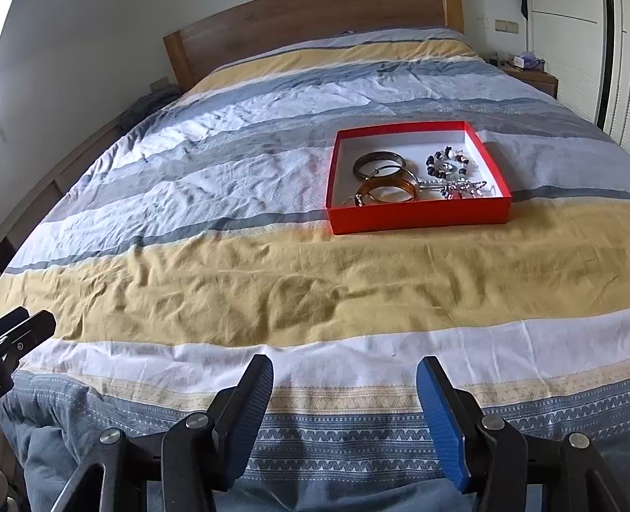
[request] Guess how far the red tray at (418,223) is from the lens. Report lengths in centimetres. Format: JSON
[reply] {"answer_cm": 31.8}
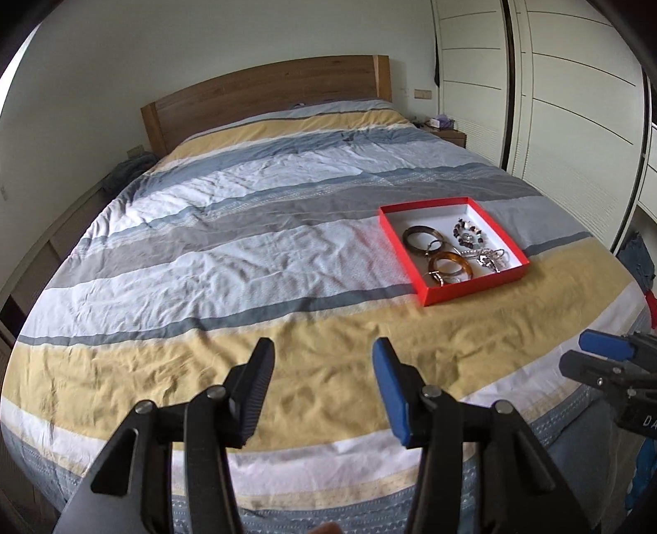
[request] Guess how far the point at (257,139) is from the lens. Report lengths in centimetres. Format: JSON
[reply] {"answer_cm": 120.7}
